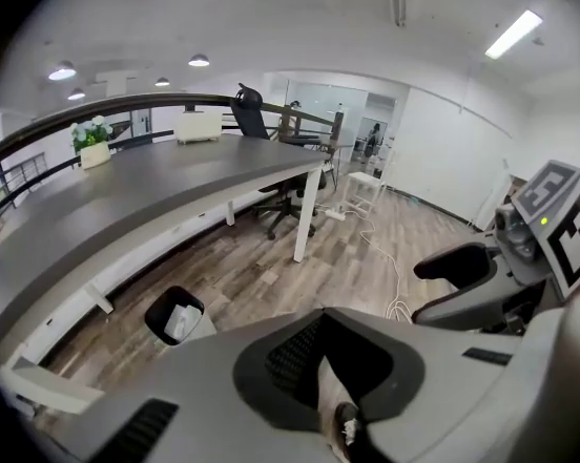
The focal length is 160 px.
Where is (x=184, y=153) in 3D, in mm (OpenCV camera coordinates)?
(-346, -244, 452)

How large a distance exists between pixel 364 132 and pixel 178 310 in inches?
220.12

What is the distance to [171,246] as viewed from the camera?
3.365 ft

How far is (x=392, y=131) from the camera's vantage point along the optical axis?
310.6 cm

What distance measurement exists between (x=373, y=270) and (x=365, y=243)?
32.9 cm

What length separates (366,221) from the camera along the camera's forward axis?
1.679 metres

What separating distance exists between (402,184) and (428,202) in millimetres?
652

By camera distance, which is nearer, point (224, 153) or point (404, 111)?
point (224, 153)

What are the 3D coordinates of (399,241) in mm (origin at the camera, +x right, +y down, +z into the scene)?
(1135, 113, 1419)

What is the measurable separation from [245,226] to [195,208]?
3.734 ft

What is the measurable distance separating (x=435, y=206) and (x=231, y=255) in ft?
11.791

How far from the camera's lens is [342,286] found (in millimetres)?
977

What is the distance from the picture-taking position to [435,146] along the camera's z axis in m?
1.937

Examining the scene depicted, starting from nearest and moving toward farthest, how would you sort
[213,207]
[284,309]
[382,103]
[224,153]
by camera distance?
[213,207]
[224,153]
[284,309]
[382,103]

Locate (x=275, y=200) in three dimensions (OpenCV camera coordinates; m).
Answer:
(-0.166, -0.361, 1.823)

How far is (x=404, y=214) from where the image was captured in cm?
196.1

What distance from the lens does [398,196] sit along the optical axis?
8.483 ft

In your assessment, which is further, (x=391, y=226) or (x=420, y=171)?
(x=420, y=171)

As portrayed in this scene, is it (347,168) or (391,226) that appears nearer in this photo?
(391,226)

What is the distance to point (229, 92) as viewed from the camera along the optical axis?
3.382m

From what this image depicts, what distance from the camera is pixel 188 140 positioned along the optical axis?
0.593 metres

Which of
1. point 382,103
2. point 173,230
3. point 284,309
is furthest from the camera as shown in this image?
point 382,103

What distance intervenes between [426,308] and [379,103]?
5.615m
